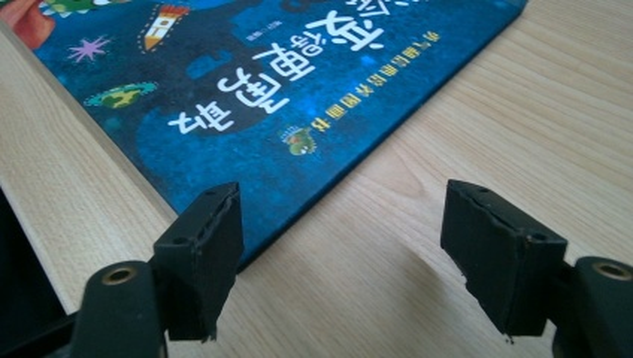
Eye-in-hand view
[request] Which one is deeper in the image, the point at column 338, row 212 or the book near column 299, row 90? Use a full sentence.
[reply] Given the book near column 299, row 90 and the point at column 338, row 212, the farther one from the lens is the book near column 299, row 90.
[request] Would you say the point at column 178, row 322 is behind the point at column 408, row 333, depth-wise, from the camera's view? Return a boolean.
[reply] False
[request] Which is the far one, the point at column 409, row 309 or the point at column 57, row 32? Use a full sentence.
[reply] Of the two, the point at column 409, row 309 and the point at column 57, row 32, the farther is the point at column 57, row 32.
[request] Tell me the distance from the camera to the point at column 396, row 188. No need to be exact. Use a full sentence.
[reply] The picture puts the point at column 396, row 188 at a depth of 130 mm.
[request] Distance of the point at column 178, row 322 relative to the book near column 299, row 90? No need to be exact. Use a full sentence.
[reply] In the real scene, the book near column 299, row 90 and the point at column 178, row 322 are separated by 111 mm, point to point.
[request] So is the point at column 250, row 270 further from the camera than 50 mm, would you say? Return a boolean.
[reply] True
